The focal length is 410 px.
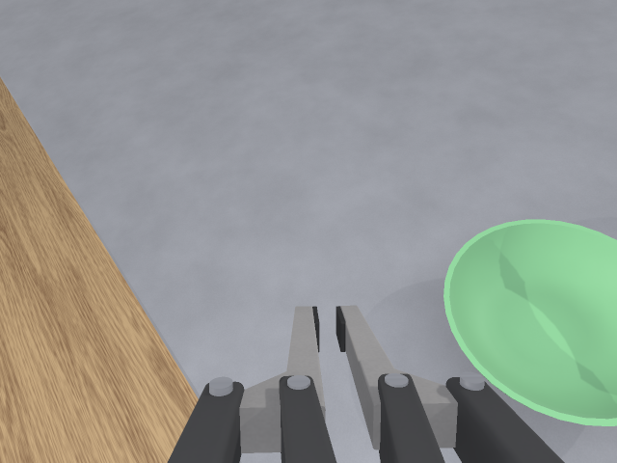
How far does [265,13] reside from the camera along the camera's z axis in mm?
527

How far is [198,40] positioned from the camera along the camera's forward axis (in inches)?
20.02

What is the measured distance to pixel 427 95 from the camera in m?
0.38

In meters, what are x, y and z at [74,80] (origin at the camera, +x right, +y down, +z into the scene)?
(-0.283, -0.183, 0.492)

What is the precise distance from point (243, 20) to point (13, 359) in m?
1.30

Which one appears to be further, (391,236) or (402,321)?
(391,236)

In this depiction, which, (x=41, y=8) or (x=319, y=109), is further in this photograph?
(x=41, y=8)

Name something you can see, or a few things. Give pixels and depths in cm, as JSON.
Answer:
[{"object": "bowl", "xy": [540, 315], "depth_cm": 23.2}]

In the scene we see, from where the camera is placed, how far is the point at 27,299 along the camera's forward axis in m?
1.40

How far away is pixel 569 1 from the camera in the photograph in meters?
0.44

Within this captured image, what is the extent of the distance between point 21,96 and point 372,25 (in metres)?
0.42

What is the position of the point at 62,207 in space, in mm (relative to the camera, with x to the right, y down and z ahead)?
(-1005, -96, 1660)

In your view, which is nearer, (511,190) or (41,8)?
(511,190)

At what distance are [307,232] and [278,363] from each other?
9.7 centimetres

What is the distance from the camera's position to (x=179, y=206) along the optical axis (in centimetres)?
33.4

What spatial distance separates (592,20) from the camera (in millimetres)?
411

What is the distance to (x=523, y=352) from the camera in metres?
0.22

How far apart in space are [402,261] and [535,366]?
95 millimetres
